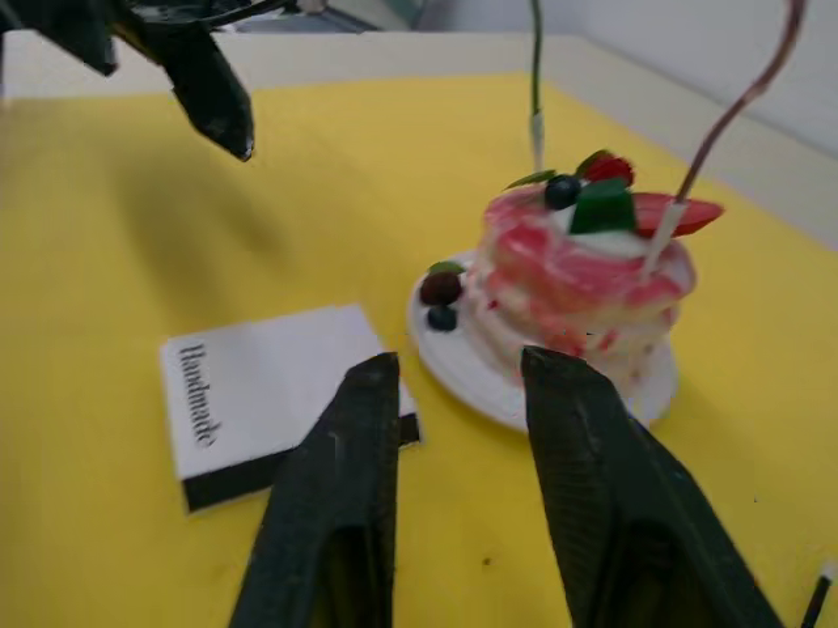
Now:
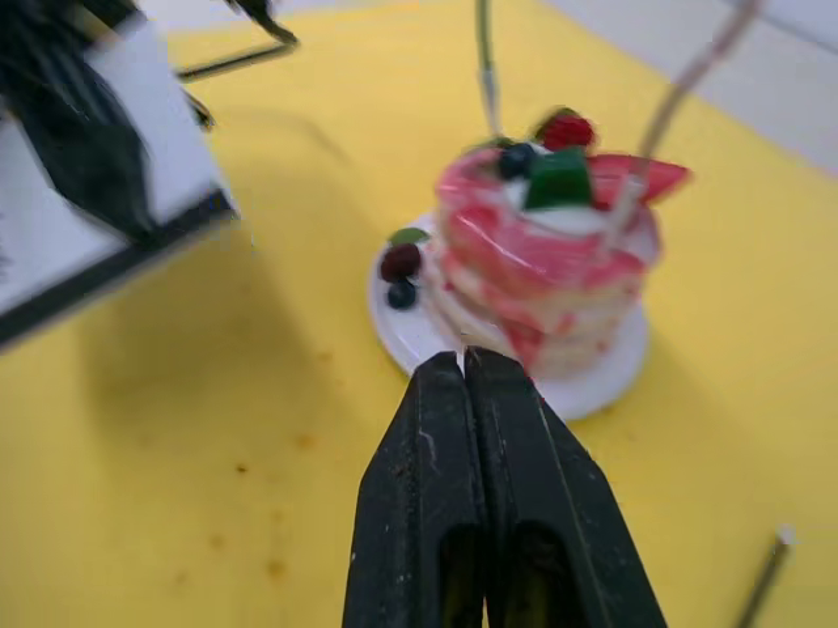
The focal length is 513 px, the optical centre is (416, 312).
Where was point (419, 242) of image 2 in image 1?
[457, 273]
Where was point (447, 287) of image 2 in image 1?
[491, 306]
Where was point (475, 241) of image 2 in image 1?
[523, 259]
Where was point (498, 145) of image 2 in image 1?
[544, 179]
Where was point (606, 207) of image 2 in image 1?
[649, 233]
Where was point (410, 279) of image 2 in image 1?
[450, 305]
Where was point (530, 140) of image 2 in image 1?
[574, 175]
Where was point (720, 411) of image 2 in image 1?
[746, 448]
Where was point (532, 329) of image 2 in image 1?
[574, 345]
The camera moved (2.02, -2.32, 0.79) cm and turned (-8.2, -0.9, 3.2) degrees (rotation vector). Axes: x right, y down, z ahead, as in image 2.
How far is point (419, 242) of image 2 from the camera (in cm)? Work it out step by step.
Match in image 1: (457, 273)
Lens distortion: small
With the camera's turn undone = (457, 273) rotated by (8.2, 0.9, -3.2) degrees = (462, 195)
Shift in y = 195 - 242 = -47 px
Pixels from centre = 195 - 312 = -117 px
Depth = (focal length · move down - pixels from centre · move ahead) / shift = (513 · (-2.32) - (-117) · 0.79) / (-47) = (-1190.16 - (-92.43)) / (-47) = -1097.73 / (-47) = 23.4 cm
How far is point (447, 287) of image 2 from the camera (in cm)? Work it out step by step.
Match in image 1: (491, 306)
Lens distortion: small
With the camera's turn undone = (491, 306) rotated by (8.2, 0.9, -3.2) degrees = (498, 227)
Shift in y = 227 - 287 = -60 px
Pixels from centre = 227 - 312 = -85 px
Depth = (focal length · move down - pixels from centre · move ahead) / shift = (513 · (-2.32) - (-85) · 0.79) / (-60) = (-1190.16 - (-67.15)) / (-60) = -1123.01 / (-60) = 18.7 cm
